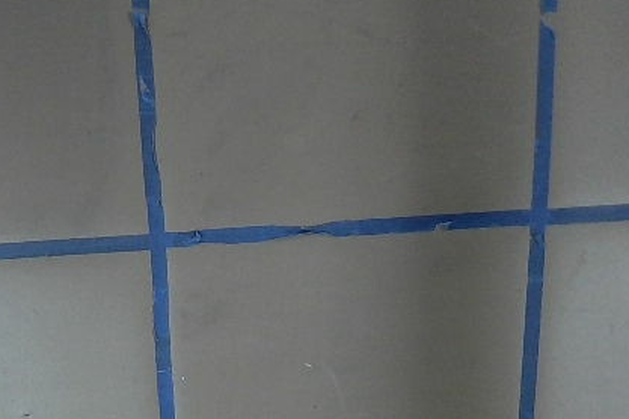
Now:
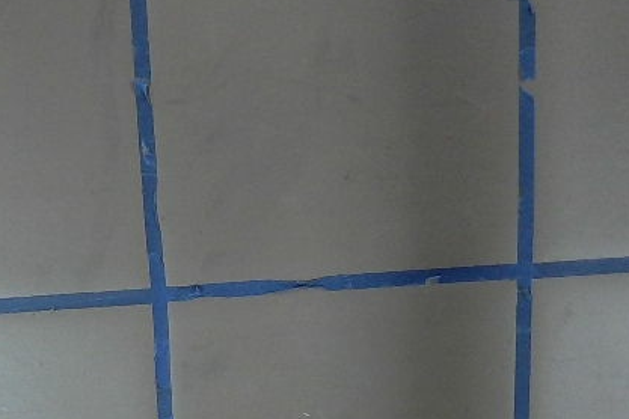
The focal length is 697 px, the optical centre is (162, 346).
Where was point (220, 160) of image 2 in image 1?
[223, 97]
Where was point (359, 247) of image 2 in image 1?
[367, 191]
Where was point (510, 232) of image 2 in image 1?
[525, 176]
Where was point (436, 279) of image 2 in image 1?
[447, 225]
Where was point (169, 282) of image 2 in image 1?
[168, 227]
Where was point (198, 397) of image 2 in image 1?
[197, 347]
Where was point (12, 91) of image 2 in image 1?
[2, 22]
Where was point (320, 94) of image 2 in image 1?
[329, 26]
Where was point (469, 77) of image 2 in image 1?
[487, 9]
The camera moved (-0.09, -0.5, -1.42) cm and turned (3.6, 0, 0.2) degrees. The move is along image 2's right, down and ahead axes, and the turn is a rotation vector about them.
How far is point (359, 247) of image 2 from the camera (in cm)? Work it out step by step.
In image 1: (367, 191)
Lens distortion: small
Without the rotation = (367, 191) rotated by (-3.6, 0, -0.2) degrees = (364, 236)
Shift in y = 236 - 247 = -11 px
Pixels from centre = 236 - 346 = -110 px
Depth = (focal length * move down - pixels from centre * move ahead) / shift = (697 * (-0.5) - (-110) * (-1.42)) / (-11) = (-348.5 - 156.2) / (-11) = -504.7 / (-11) = 45.9 cm
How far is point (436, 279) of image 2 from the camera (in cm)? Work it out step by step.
In image 1: (447, 225)
Lens distortion: small
Without the rotation = (447, 225) rotated by (-3.6, 0, -0.2) degrees = (444, 269)
Shift in y = 269 - 279 = -10 px
Pixels from centre = 269 - 346 = -77 px
Depth = (focal length * move down - pixels from centre * move ahead) / shift = (697 * (-0.5) - (-77) * (-1.42)) / (-10) = (-348.5 - 109.34) / (-10) = -457.84 / (-10) = 45.8 cm
